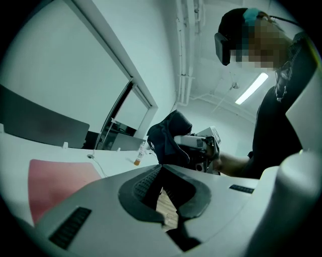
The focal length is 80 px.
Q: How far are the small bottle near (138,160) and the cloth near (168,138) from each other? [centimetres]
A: 76.7
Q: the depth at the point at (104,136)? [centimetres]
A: 89.6
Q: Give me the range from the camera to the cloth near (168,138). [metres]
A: 0.170
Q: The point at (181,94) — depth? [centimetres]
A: 220.6
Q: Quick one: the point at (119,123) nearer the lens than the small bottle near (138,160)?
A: No
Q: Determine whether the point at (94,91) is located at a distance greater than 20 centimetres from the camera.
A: Yes
